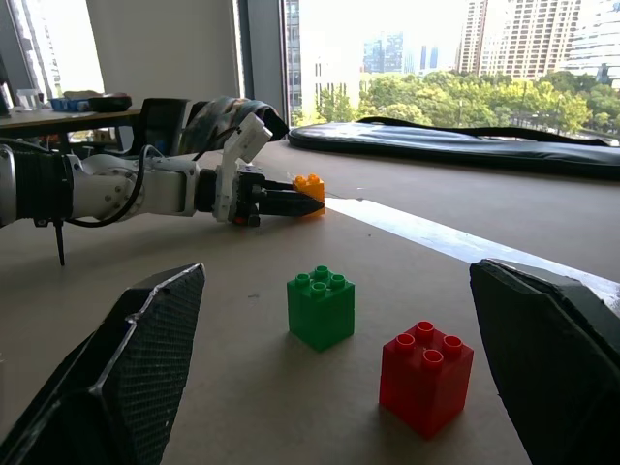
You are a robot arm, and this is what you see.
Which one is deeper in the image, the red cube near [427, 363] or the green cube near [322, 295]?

green cube

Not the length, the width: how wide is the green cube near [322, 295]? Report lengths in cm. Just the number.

4.1

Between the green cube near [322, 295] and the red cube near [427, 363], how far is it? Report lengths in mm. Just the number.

77

